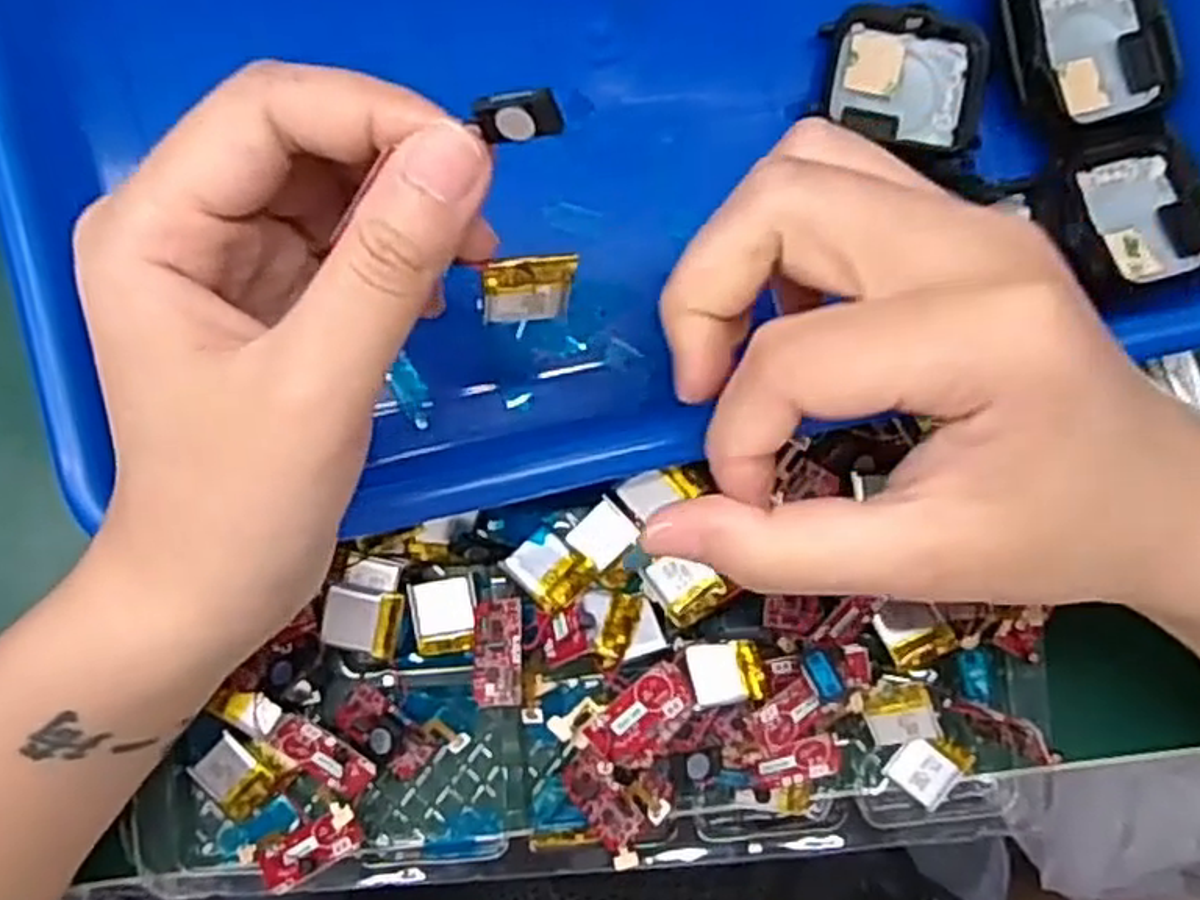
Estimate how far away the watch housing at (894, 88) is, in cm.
27.2
